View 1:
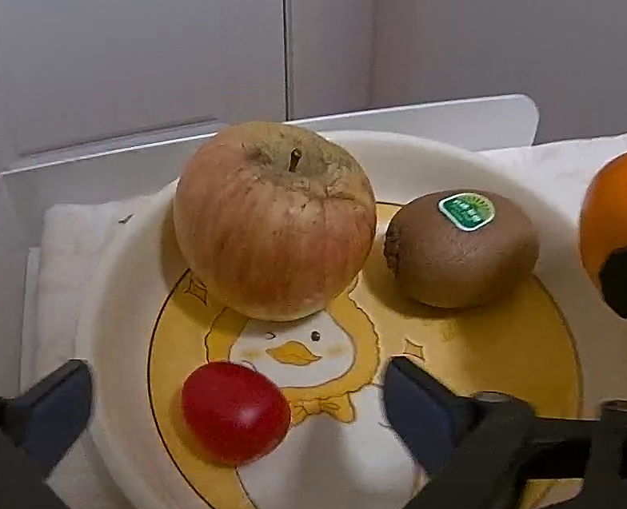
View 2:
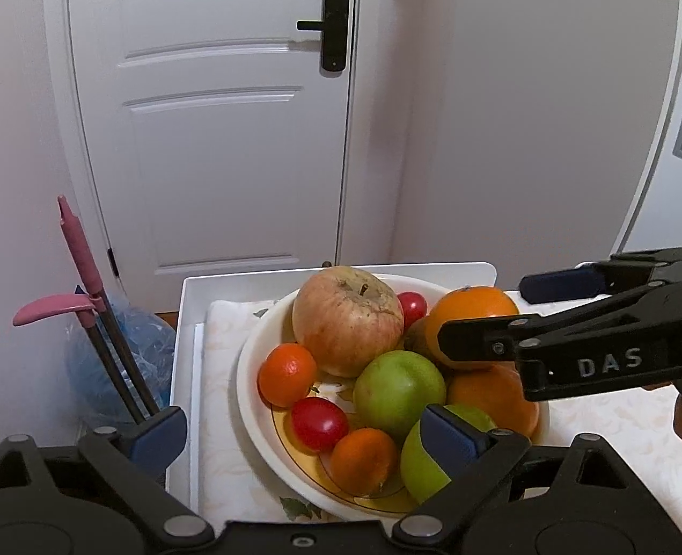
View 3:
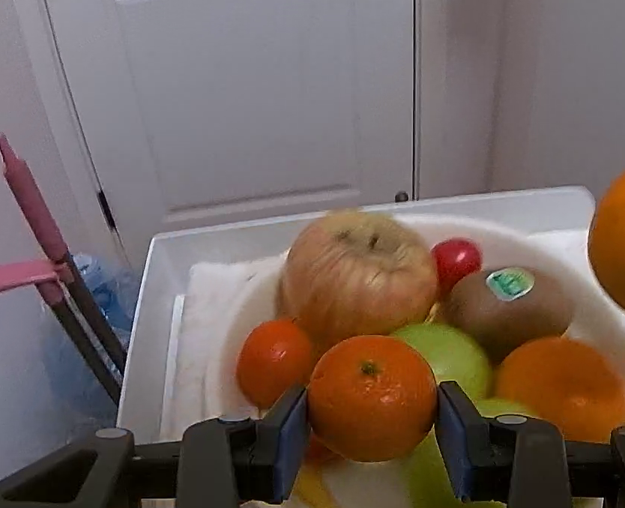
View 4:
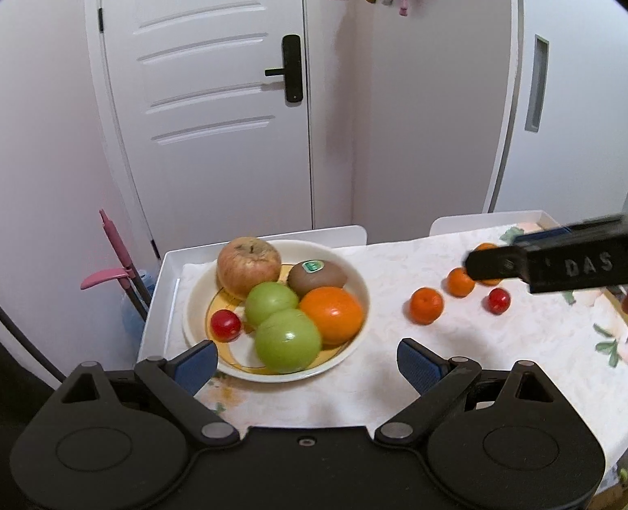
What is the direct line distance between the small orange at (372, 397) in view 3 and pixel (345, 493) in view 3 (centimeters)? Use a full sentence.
Between the small orange at (372, 397) in view 3 and pixel (345, 493) in view 3, the distance is 11 centimeters.
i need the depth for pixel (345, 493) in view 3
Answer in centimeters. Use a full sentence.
The estimated depth of pixel (345, 493) in view 3 from the camera is 22 centimeters.
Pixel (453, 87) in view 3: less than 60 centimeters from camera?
no
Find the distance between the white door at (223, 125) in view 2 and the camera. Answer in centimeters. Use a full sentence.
The white door at (223, 125) in view 2 lies at roughly 103 centimeters from the camera.
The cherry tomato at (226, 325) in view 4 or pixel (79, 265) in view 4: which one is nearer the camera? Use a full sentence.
Weighing the cherry tomato at (226, 325) in view 4 against pixel (79, 265) in view 4 for camera distance, the nearer is the cherry tomato at (226, 325) in view 4.
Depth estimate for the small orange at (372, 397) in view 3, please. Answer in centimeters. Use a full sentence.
Measured from the camera, the small orange at (372, 397) in view 3 is 13 centimeters away.
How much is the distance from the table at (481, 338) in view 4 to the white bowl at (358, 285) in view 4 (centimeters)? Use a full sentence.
From the table at (481, 338) in view 4 to the white bowl at (358, 285) in view 4 it is 16 centimeters.
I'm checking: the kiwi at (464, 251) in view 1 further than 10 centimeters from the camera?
yes
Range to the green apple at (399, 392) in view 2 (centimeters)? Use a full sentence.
Relative to the camera, the green apple at (399, 392) in view 2 sits at a depth of 20 centimeters.
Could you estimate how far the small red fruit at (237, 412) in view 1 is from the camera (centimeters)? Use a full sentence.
The distance from the camera to the small red fruit at (237, 412) in view 1 comes out to 17 centimeters.
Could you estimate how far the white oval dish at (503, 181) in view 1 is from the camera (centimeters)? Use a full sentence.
Measured from the camera, the white oval dish at (503, 181) in view 1 is 25 centimeters away.
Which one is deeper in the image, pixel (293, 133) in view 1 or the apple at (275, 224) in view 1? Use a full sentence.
As for the apple at (275, 224) in view 1 and pixel (293, 133) in view 1, the farther away is pixel (293, 133) in view 1.
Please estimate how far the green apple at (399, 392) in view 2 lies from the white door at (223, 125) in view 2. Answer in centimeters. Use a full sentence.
distance from the green apple at (399, 392) in view 2 to the white door at (223, 125) in view 2 is roughly 102 centimeters
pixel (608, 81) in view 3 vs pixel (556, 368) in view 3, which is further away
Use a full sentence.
Of pixel (608, 81) in view 3 and pixel (556, 368) in view 3, the more remote from the camera is pixel (608, 81) in view 3.
